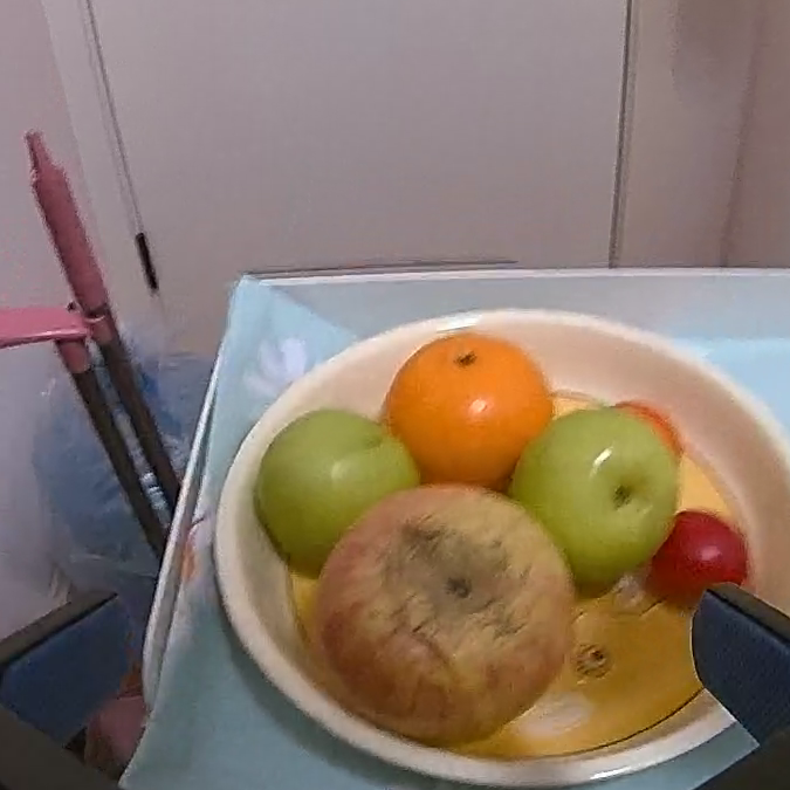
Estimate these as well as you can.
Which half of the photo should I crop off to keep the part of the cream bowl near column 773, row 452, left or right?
Left.
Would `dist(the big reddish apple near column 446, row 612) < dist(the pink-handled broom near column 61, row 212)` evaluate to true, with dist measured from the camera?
Yes.
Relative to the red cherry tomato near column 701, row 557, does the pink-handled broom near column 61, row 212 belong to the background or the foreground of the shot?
The background.
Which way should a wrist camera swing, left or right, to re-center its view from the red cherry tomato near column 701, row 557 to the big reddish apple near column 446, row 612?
Left.
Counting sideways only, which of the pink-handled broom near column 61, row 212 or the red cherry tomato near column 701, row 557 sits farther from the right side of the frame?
The pink-handled broom.
